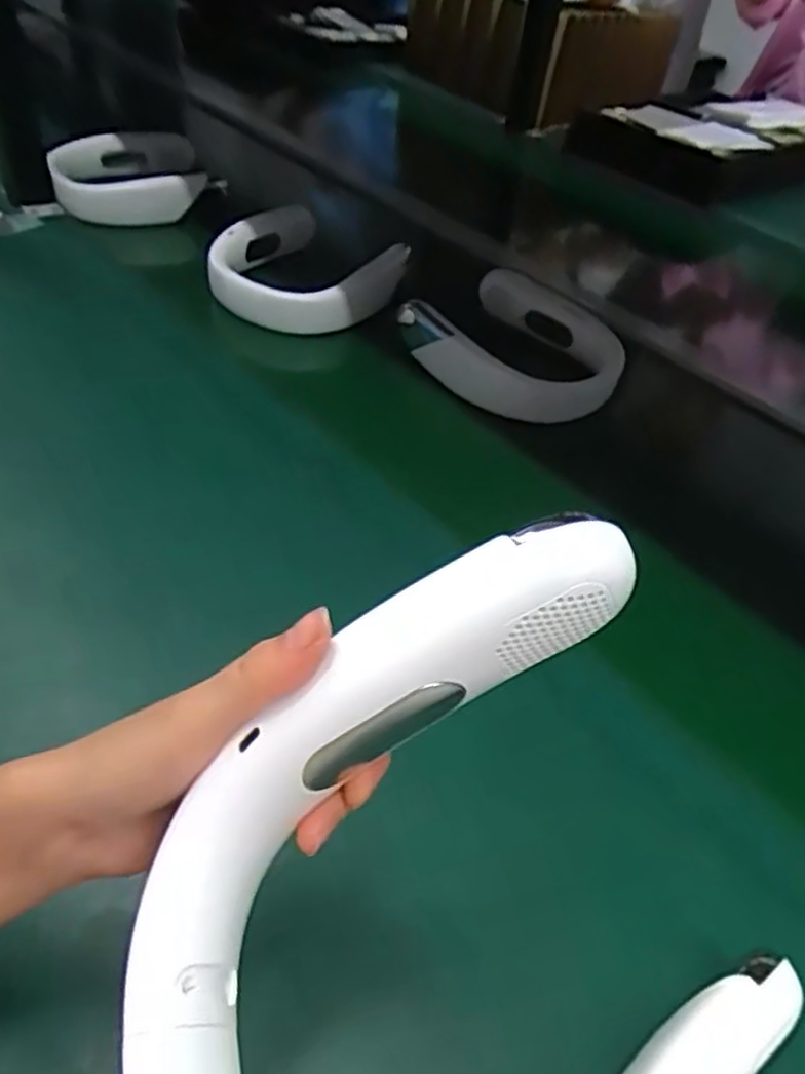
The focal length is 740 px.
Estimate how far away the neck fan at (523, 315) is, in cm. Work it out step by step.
Edge pixels: (410, 299), (600, 408)
Physical span ≈ 22.5 cm
Apparent span = √((600 - 410)² + (408 - 299)²) = 219 px
Depth = focal length × physical span / apparent span = 740 × 22.5 / 219 = 76.0 cm
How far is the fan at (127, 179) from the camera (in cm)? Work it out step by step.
Edge pixels: (51, 179), (208, 179)
Physical span ≈ 19.8 cm
Apparent span = 208 - 51 = 157 px
Depth = focal length × physical span / apparent span = 740 × 19.8 / 157 = 93.3 cm
